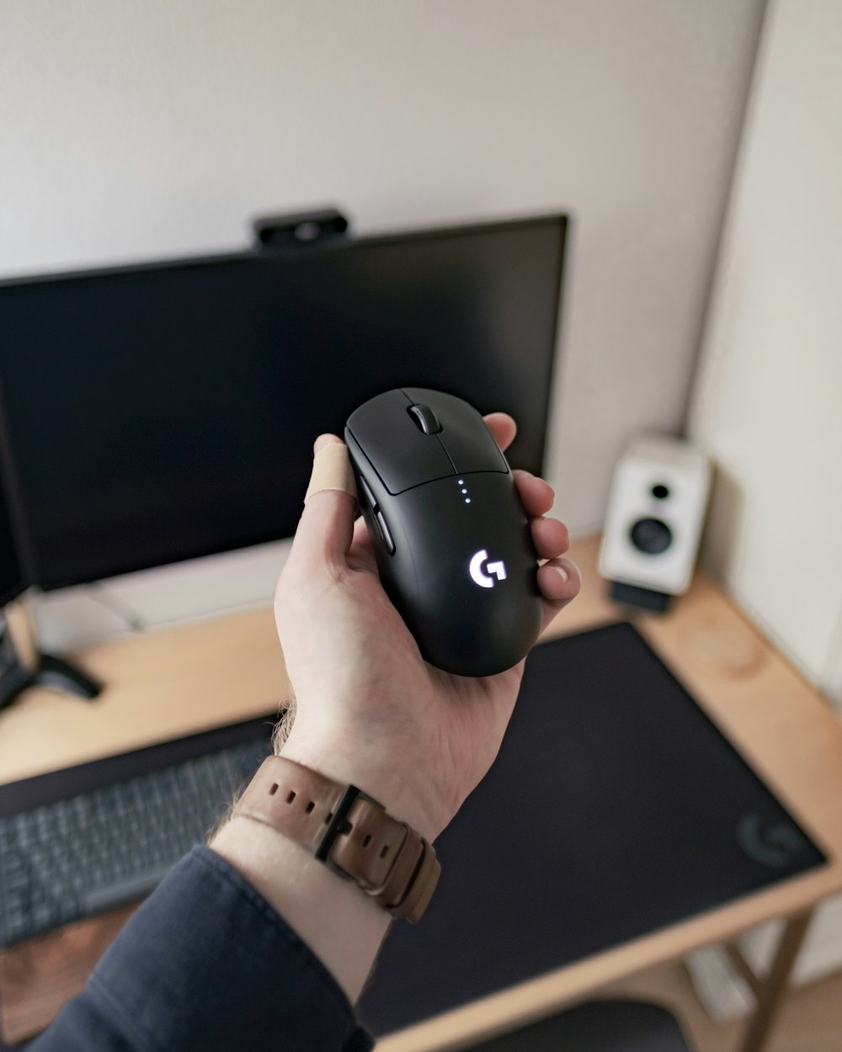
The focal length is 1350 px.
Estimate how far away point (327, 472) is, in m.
0.574
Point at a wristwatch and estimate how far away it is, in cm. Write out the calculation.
Pixel: (345, 834)
Opposite edges: (255, 775), (432, 891)
Size in pixels = √((432 - 255)² + (891 - 775)²) = 212 px
Real size ≈ 7.9 cm
Depth = focal length · real size / size in pixels = 1350 · 7.9 / 212 = 50.3 cm
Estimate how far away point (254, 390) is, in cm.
71.0
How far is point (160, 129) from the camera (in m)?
0.689
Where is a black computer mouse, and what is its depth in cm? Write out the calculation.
Pixel: (446, 528)
Opposite edges: (396, 391), (499, 672)
Size in pixels = √((499 - 396)² + (672 - 391)²) = 299 px
Real size ≈ 12.1 cm
Depth = focal length · real size / size in pixels = 1350 · 12.1 / 299 = 54.6 cm
